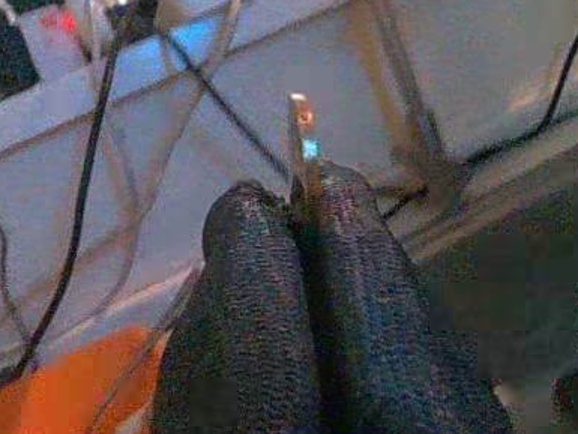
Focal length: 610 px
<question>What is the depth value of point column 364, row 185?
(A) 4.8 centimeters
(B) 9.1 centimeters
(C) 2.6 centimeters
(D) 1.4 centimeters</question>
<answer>B</answer>
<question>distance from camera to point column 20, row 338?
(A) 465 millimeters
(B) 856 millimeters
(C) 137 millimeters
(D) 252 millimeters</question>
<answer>A</answer>
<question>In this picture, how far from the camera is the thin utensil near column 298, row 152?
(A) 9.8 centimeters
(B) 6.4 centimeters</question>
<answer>A</answer>
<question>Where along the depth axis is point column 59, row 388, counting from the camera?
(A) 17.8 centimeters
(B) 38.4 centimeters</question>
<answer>B</answer>
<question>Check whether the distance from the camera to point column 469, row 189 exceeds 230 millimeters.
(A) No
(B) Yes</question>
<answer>B</answer>
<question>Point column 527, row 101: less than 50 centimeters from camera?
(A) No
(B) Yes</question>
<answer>A</answer>
